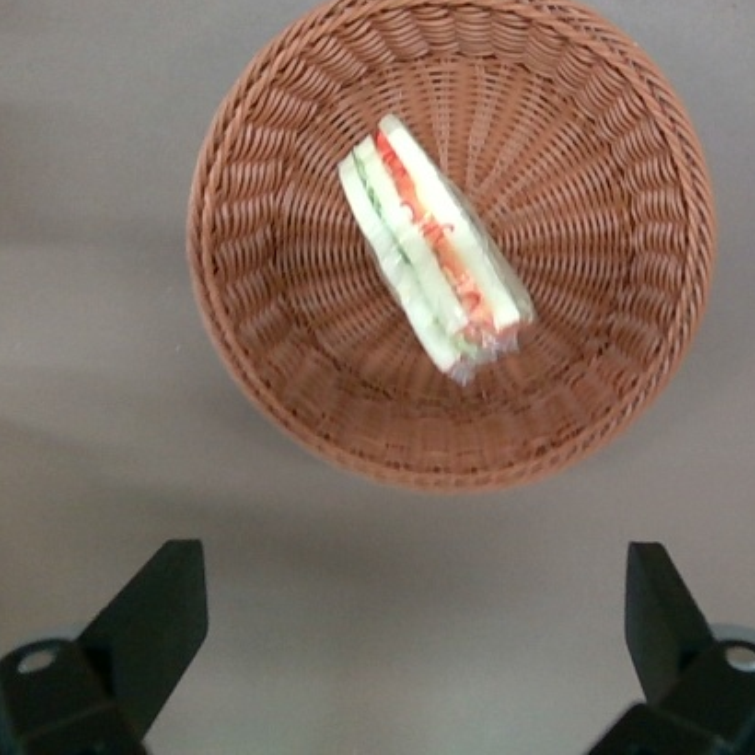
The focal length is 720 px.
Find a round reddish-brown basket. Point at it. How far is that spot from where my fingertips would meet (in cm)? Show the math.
Where the fingertips would meet: at (421, 551), depth ≈ 16.3 cm
Round reddish-brown basket: at (540, 109), depth ≈ 41.2 cm
Ahead = object depth − fingertip depth = 41.2 − 16.3 = 24.9 cm
Right of the fingertips ≈ 5.0 cm
Down from the fingertips ≈ -17.6 cm
Straight-line distance = √(ahead² + right² + down²) = √(24.9² + 5.0² + (-17.6)²) = 30.9 cm
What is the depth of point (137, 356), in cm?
46.6
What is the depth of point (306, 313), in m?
0.45
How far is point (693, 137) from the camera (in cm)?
37.8
